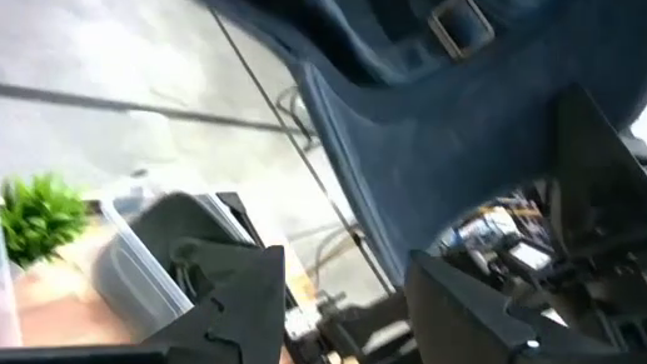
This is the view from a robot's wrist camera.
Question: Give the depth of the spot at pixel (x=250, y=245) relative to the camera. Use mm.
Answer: I'd estimate 644 mm.

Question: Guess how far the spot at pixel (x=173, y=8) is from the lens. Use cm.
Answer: Somewhere near 311.9 cm.

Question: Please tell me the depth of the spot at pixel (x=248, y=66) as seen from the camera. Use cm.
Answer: 351.4 cm or so.

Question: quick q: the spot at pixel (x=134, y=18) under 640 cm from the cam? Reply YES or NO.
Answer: YES

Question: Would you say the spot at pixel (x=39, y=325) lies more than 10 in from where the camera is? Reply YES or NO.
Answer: YES

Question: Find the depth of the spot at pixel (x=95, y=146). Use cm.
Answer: Depth: 176.4 cm.

